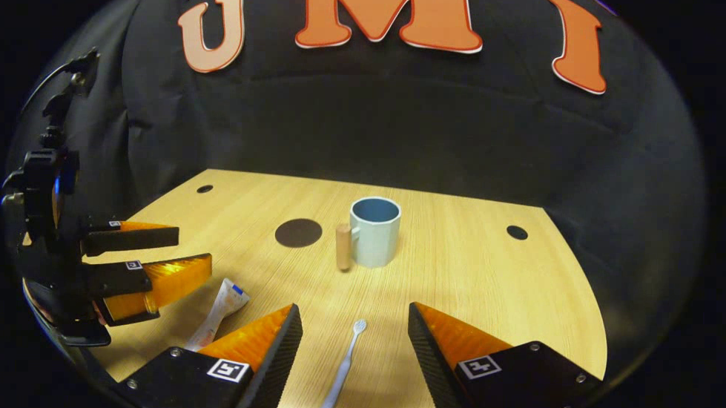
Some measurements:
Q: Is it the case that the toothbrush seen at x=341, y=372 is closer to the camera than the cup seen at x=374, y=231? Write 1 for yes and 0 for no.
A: 1
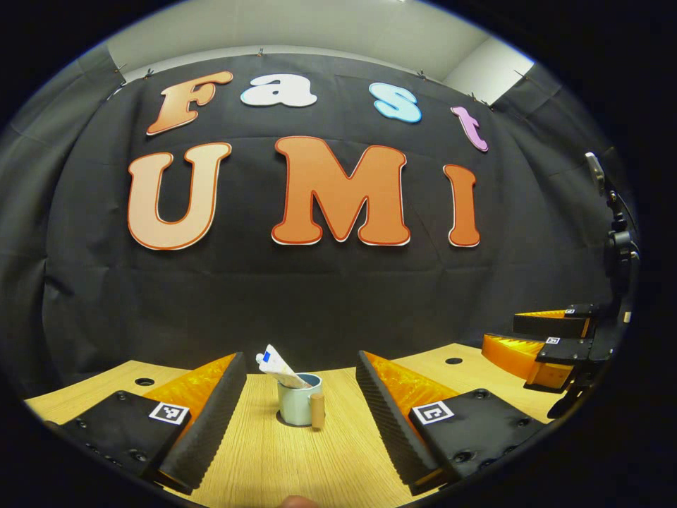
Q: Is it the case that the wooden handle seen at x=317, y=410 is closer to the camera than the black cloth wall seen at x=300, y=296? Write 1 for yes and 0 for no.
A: 1
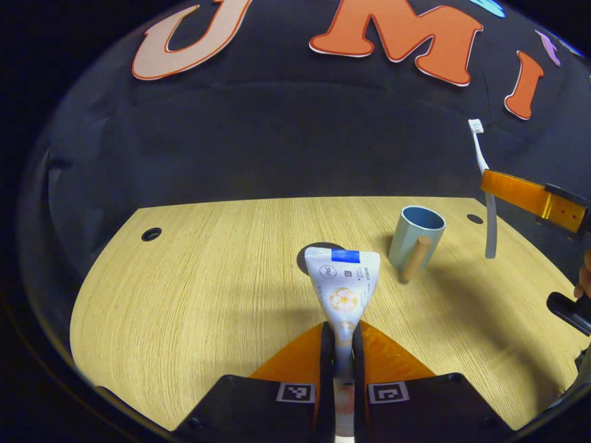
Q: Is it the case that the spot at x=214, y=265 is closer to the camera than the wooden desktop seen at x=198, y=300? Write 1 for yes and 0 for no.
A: 0
